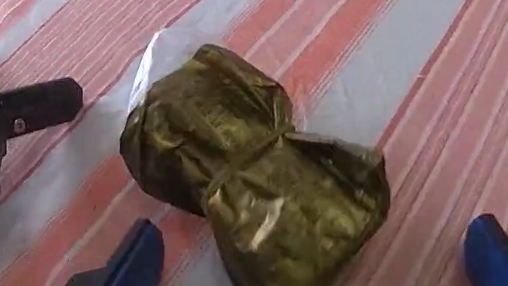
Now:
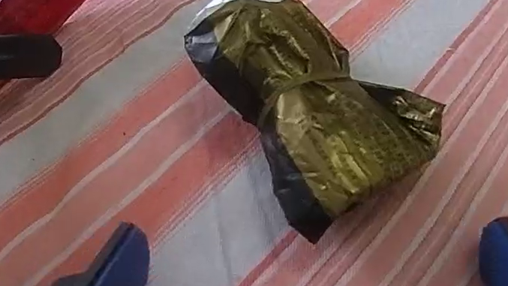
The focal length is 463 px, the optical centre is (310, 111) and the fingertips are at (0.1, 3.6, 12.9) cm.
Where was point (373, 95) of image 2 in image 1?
[314, 159]
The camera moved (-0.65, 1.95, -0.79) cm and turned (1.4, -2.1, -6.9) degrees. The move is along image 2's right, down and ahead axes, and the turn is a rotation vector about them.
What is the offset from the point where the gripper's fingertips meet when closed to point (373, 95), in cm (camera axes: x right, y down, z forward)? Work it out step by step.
Match in image 1: (314, 159)
Lens distortion: small
With the camera's turn undone = (314, 159) rotated by (-1.4, 2.1, 6.9) degrees = (324, 172)
Shift in y = 172 - 95 = 77 px
Pixels from centre = 172 - 111 = 61 px
Depth = (focal length * move down - pixels from centre * move ahead) / shift = (463 * 1.95 - 61 * (-0.79)) / 77 = (902.85 - (-48.19)) / 77 = 951.04 / 77 = 12.4 cm
Right of the camera = (x - centre x) * depth / focal length = (373 - 310) * 12.4 / 463 = 1.7 cm
Down from the camera = (y - centre y) * depth / focal length = (95 - 111) * 12.4 / 463 = -0.4 cm
From the fingertips = (right, down, depth) - fingertips = (1.7, -0.4, 12.4) - (0.1, 3.6, 12.9) = (1.6, -4.0, -0.5) cm
Between the fingers? no
